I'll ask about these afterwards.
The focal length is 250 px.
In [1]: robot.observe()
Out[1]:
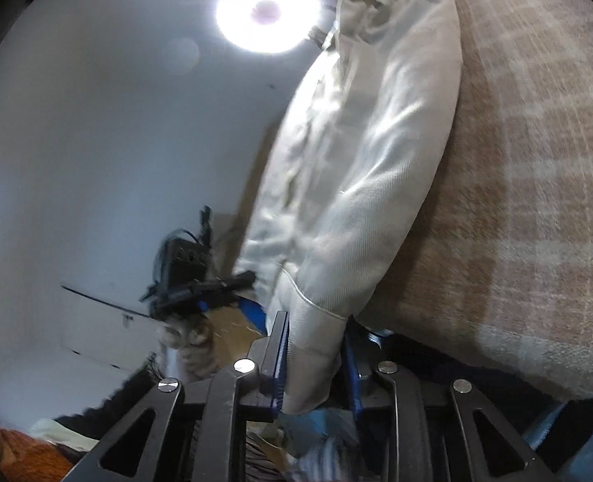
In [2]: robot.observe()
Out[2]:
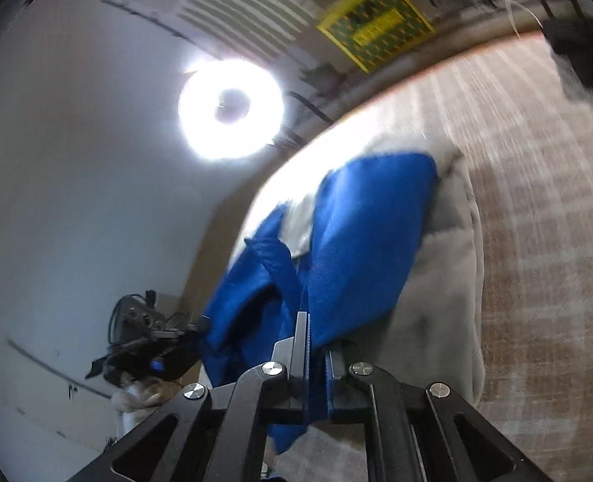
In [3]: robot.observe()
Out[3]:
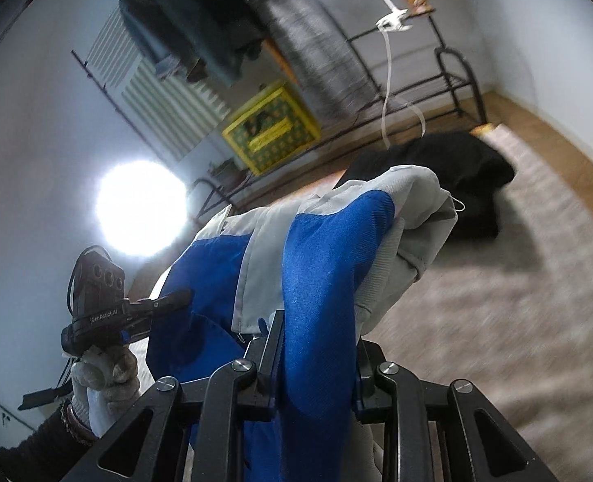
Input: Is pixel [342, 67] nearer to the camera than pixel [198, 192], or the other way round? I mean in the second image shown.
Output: pixel [342, 67]
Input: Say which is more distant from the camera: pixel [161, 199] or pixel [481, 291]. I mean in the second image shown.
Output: pixel [161, 199]
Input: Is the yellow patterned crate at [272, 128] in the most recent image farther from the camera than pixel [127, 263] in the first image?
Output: No
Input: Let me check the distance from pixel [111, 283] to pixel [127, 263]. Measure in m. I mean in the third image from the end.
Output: 0.32
